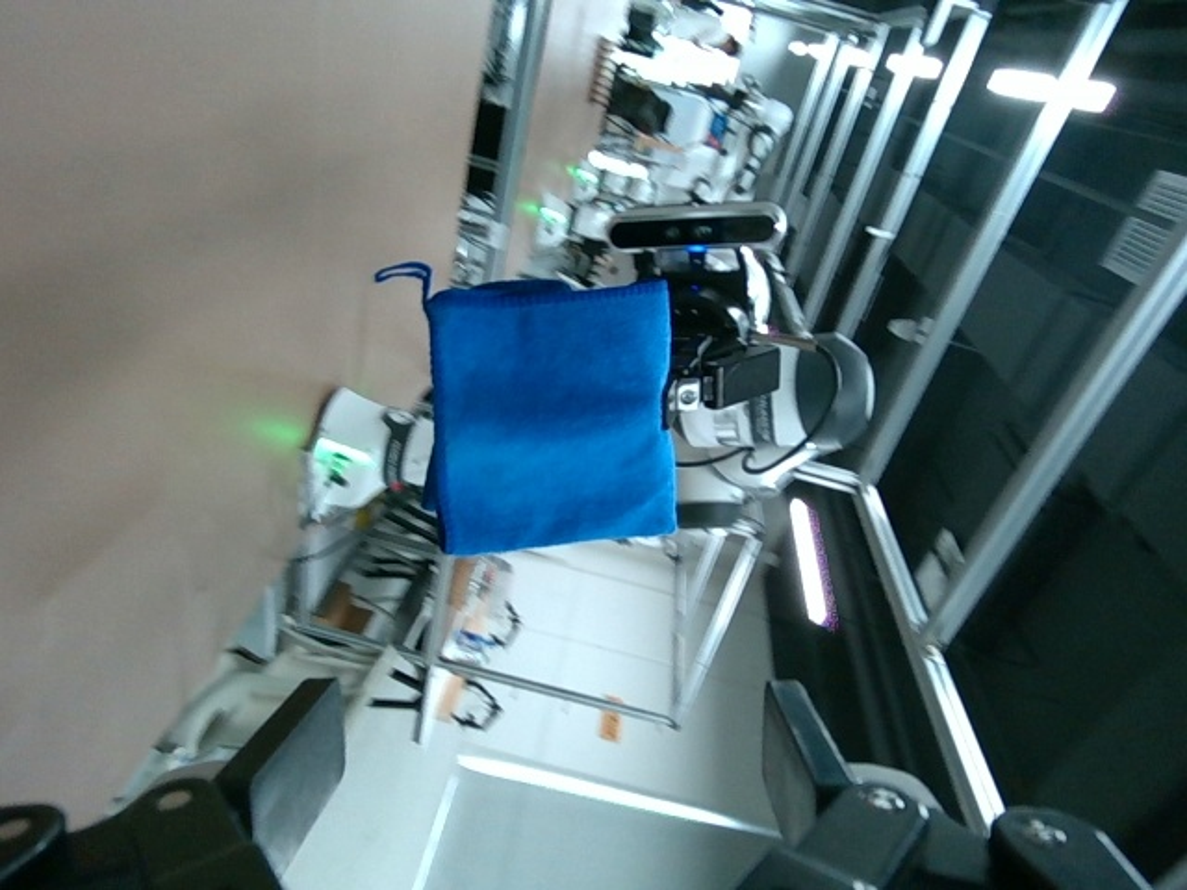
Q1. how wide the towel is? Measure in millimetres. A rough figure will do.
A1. Something like 99 mm.

